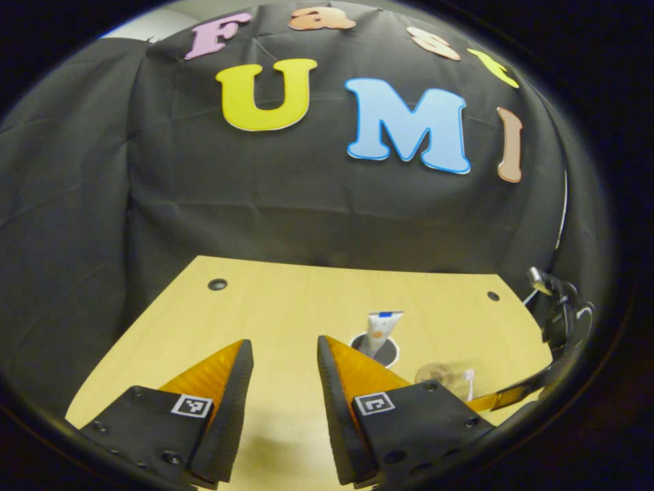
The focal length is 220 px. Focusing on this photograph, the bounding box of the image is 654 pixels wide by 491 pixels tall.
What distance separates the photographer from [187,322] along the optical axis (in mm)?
396

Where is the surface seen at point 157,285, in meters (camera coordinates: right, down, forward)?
(-0.884, 0.245, 0.862)

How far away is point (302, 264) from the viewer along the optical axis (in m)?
0.776

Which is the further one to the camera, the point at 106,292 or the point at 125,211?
the point at 125,211

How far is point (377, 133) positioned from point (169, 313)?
2.629ft

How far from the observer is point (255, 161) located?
61.1cm

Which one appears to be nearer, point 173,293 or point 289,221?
point 173,293

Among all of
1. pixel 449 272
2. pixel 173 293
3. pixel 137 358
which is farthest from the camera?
pixel 449 272

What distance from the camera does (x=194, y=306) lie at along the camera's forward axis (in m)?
0.451

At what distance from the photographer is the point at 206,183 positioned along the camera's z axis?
25.42 inches

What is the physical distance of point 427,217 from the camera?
65.1cm

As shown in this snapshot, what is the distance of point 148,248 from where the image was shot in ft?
2.583

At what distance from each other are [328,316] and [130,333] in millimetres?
492

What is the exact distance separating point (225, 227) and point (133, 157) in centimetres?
58.7

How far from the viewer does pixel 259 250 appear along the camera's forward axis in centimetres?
76.4

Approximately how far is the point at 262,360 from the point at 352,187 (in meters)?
0.567

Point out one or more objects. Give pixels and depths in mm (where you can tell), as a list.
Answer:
- toothpaste (380,330): 278 mm
- toothbrush (469,378)
- table (270,307): 499 mm

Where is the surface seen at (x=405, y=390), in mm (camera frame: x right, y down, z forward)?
(39, 70, 70)
